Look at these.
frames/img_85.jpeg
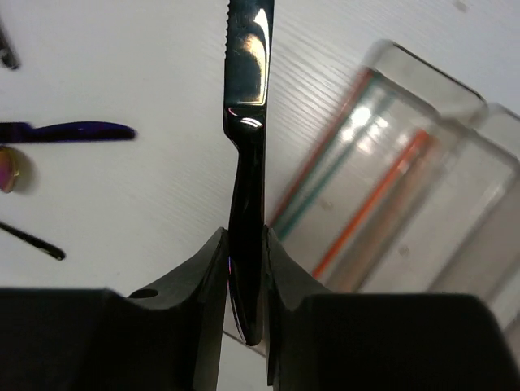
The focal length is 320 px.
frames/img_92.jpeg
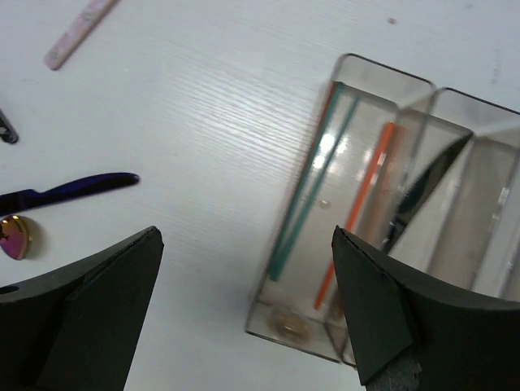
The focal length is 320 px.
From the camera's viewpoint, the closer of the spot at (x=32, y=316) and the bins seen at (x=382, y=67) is the spot at (x=32, y=316).
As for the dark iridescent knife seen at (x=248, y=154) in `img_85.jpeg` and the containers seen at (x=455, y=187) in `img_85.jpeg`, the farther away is the containers.
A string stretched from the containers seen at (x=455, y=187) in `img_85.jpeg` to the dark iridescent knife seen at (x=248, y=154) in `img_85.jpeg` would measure 21.6 cm.
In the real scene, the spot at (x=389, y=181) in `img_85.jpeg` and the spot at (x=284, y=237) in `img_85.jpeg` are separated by 10.2 cm, point to point.
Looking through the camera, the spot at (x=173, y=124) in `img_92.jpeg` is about 29.8 cm away.
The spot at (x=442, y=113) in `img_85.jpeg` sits 25.5 cm from the camera.
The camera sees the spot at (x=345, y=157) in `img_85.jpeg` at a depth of 26.8 cm.
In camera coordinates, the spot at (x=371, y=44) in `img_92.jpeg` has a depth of 29.7 cm.
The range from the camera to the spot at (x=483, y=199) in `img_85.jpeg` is 26.4 cm.
